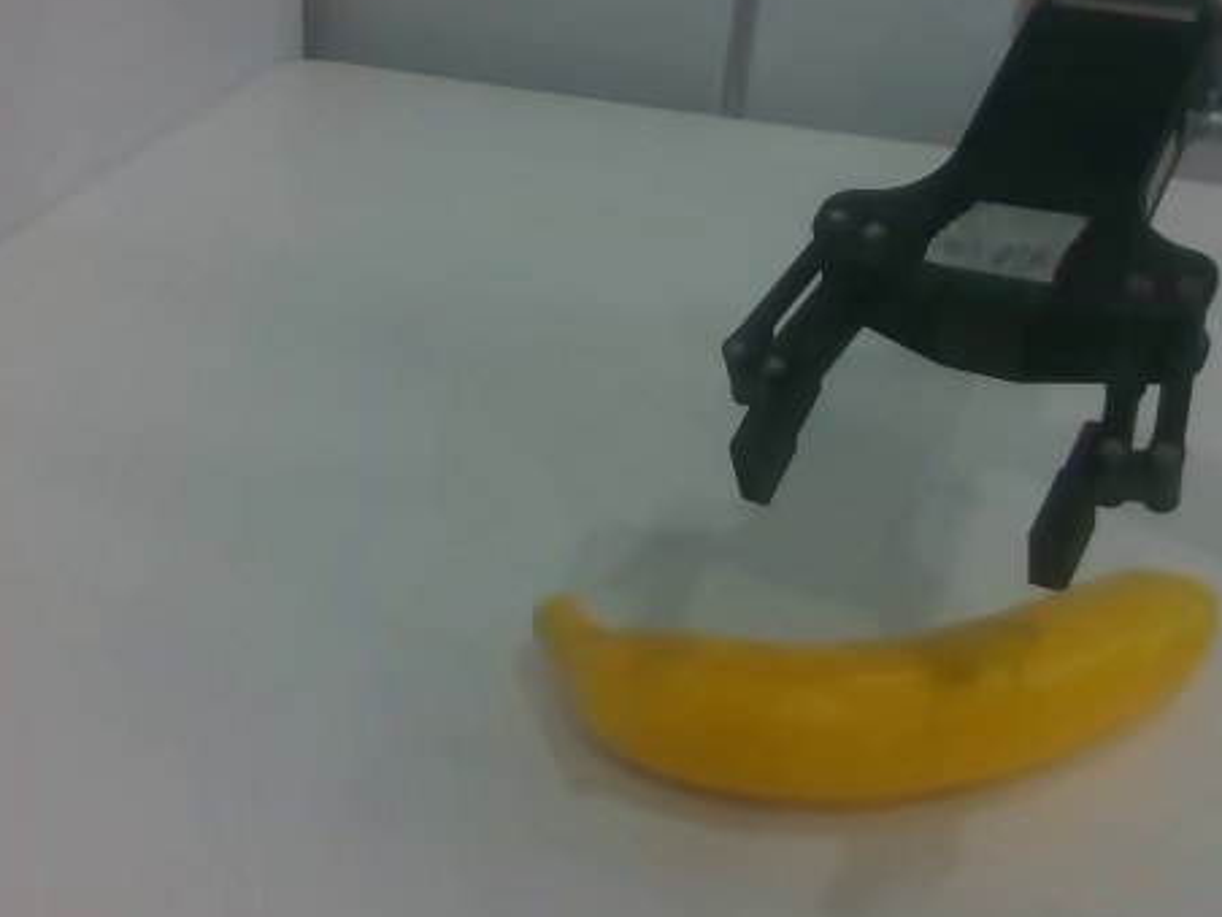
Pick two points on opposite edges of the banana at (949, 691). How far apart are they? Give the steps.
Real size ≈ 16.5 cm
Endpoints: (572, 707), (1190, 681)
Size in pixels = sqrt((1190 - 572)^2 + (707 - 681)^2) = 619 px
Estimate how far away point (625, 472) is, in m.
0.522
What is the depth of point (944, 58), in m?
0.844
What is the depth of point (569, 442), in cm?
53.7
